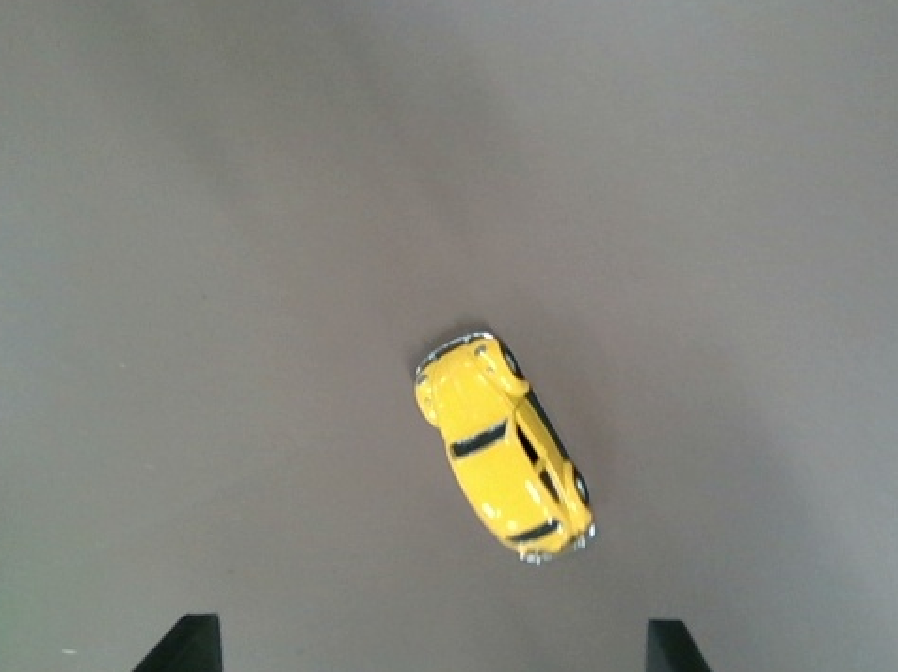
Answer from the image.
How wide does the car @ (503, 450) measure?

About 0.050 m, judging by the image.

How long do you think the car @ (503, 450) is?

My estimate is 0.110 m.

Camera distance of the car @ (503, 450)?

Around 0.310 m.

